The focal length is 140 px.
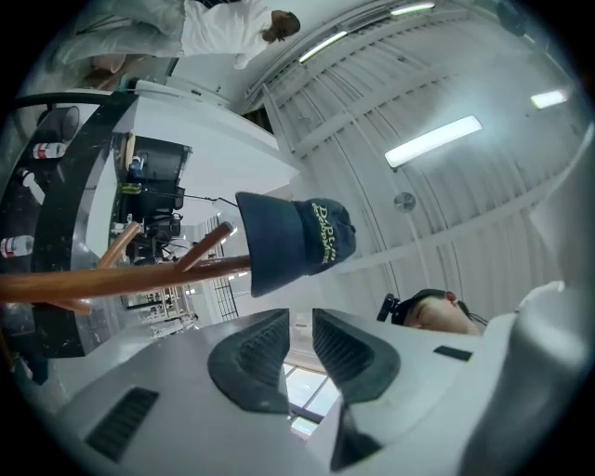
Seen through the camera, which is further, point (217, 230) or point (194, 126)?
point (194, 126)

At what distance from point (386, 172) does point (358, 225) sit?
750mm

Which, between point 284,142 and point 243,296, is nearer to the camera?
point 284,142

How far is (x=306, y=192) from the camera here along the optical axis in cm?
191.2

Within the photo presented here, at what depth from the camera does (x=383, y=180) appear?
1510mm

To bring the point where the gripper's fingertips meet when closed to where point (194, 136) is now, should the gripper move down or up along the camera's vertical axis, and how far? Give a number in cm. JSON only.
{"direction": "up", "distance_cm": 101.3}

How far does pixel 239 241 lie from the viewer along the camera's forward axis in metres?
7.60

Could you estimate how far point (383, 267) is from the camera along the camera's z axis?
155.9cm

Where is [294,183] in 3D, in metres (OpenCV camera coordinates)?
(-0.080, -0.856, 2.049)

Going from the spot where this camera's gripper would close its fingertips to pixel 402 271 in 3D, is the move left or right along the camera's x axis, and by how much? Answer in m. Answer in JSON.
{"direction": "right", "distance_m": 1.201}

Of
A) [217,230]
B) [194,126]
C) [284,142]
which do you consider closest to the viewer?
[217,230]

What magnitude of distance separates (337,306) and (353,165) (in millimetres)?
1927

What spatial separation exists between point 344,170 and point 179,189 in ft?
7.78

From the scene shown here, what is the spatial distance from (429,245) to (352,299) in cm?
117.5

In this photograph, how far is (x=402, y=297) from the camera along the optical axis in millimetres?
1411

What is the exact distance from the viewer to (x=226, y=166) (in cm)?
161.5

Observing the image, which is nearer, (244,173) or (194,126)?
(194,126)

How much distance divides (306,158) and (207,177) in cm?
161.5

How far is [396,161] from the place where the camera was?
3.721 feet

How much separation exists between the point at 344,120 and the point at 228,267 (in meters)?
2.45

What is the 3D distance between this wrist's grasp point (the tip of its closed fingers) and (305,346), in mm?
6921

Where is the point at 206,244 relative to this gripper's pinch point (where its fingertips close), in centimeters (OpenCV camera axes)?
(-11.7, -4.8, 3.8)

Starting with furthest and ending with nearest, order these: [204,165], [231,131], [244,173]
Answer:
1. [244,173]
2. [204,165]
3. [231,131]

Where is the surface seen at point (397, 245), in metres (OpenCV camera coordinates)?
(1.149, 0.073, 1.452)

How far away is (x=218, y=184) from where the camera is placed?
6.704 feet

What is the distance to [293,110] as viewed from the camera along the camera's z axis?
234.1 centimetres

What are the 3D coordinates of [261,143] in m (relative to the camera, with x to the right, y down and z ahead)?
(-0.461, -1.176, 1.487)
